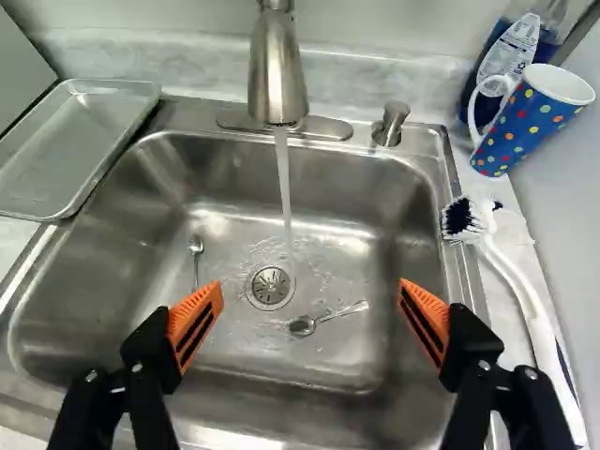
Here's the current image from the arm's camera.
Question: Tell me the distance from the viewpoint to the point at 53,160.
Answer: Approximately 367 millimeters.

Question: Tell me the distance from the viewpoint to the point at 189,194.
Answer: Approximately 511 millimeters.

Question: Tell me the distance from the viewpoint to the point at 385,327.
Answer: Approximately 428 millimeters.

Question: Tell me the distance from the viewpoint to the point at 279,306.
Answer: Approximately 479 millimeters.

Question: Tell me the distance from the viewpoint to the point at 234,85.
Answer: Approximately 445 millimeters.

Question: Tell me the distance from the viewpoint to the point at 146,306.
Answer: Approximately 453 millimeters.

